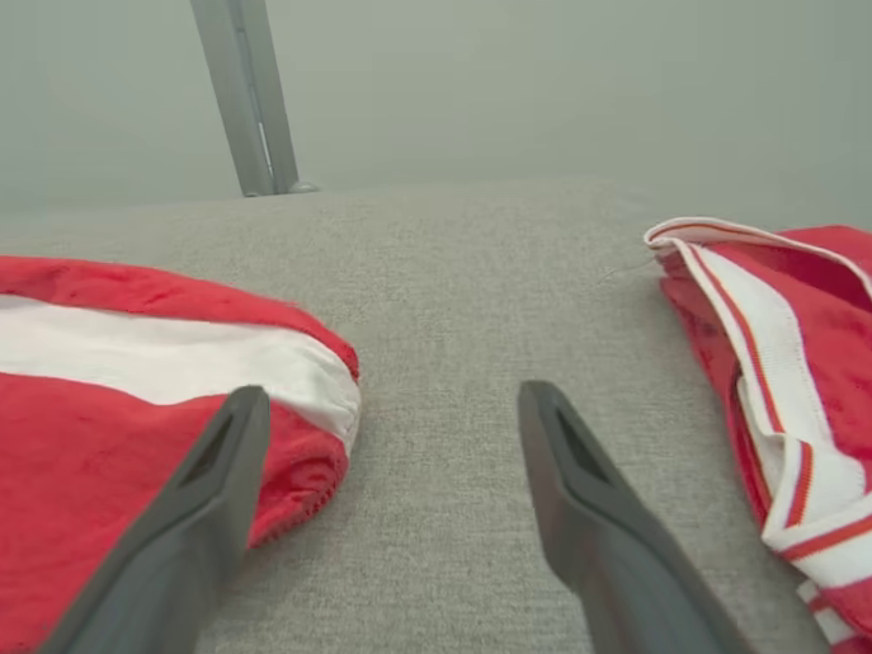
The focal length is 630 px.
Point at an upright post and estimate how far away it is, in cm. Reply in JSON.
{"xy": [231, 52], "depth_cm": 65.9}
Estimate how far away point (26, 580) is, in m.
0.163
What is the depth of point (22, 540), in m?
0.168
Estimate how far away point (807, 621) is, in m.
0.161
